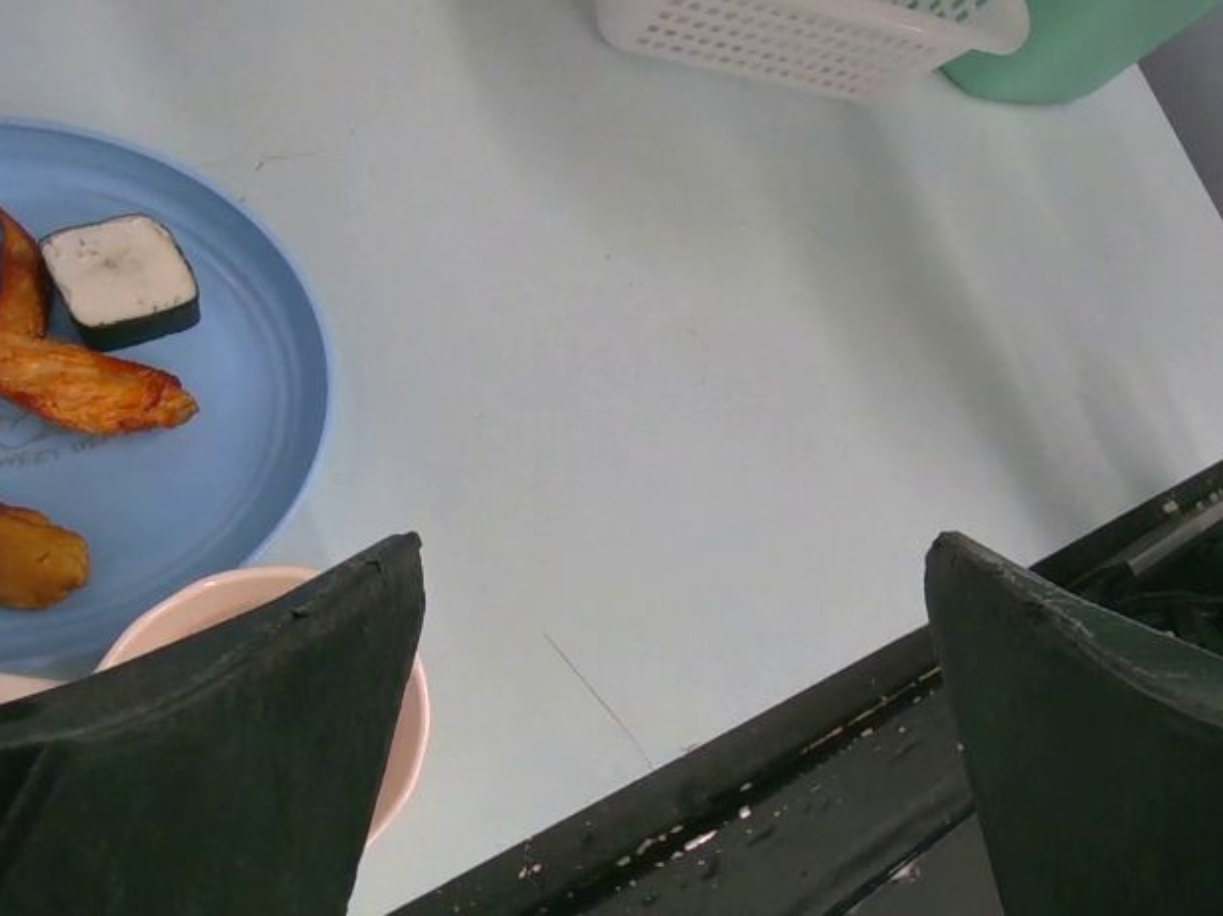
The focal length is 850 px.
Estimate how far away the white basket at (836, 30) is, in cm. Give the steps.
True size: about 23.9 cm
Edges: (604, 33), (1026, 33)
Size in the image = 1026 - 604 = 422 px
Depth = focal length * true size / size in the image = 850 * 23.9 / 422 = 48.1 cm
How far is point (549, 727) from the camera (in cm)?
35.1
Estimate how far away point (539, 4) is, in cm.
47.0
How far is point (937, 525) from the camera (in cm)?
47.7
